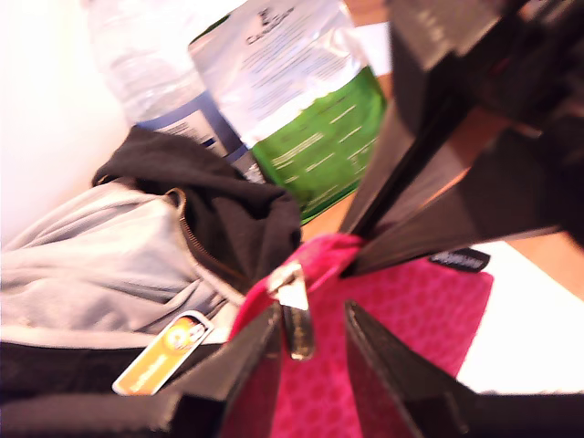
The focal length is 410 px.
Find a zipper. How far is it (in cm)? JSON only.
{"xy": [286, 285], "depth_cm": 12.5}
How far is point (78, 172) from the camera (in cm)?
57.3
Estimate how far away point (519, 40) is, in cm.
9.1
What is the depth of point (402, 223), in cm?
12.2
